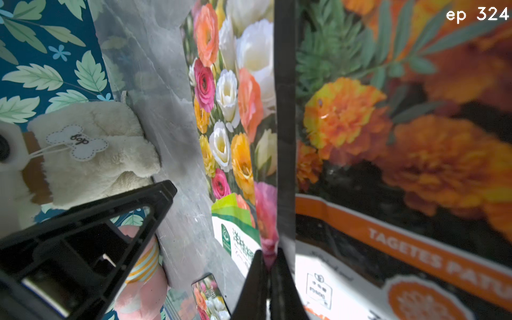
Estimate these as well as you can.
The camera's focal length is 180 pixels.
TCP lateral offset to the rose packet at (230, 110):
0.024 m left
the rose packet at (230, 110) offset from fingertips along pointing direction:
0.046 m
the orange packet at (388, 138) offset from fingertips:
0.039 m right, 0.066 m up, 0.004 m back
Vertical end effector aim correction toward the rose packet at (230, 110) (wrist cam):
up
